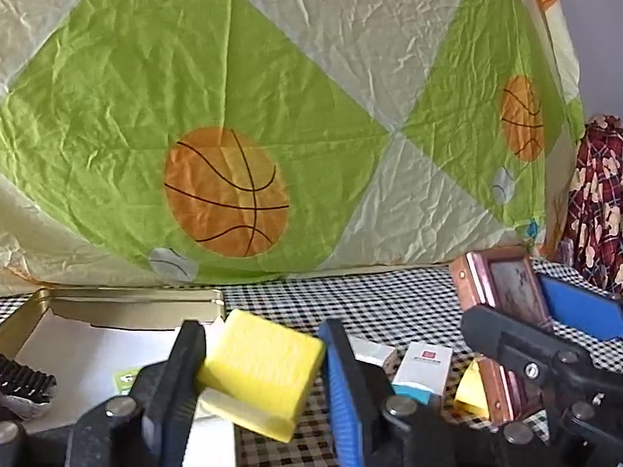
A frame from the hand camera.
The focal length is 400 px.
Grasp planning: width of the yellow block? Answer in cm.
2.8 cm
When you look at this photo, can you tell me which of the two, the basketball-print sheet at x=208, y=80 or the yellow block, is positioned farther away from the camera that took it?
the basketball-print sheet
